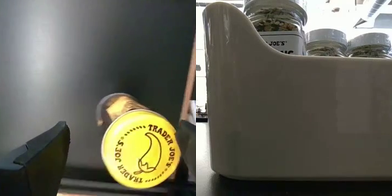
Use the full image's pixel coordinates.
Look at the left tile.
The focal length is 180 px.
Q1. Where along the depth axis is pixel [1, 75], counting from the camera?
A1. 20.9 centimeters

Q2. The yellow cap at [149, 155] or pixel [17, 157]: which one is farther away from the camera?
A2. the yellow cap at [149, 155]

Q3. What is the distance between the camera and pixel [97, 29]?
A3. 19.8 centimeters

Q4. Given 11 centimeters, is pixel [152, 79] nearer the camera than that? Yes or no?
A4. no

Q5. What depth does the camera see pixel [91, 12] at?
A5. 19.4 centimeters

Q6. What's the range from the camera to pixel [162, 20]?
A6. 19.5 centimeters

